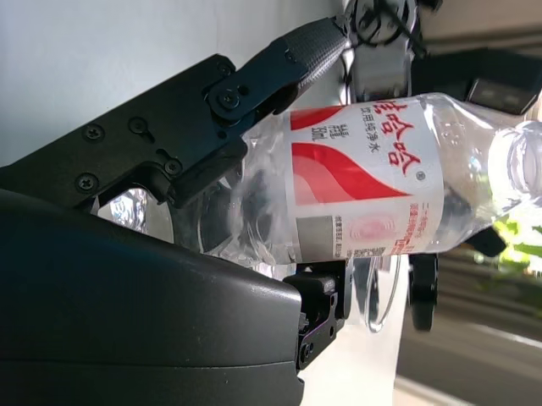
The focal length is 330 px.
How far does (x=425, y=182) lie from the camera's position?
0.323ft

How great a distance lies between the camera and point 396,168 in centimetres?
9.9

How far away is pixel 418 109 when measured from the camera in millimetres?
107

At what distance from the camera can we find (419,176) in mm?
98
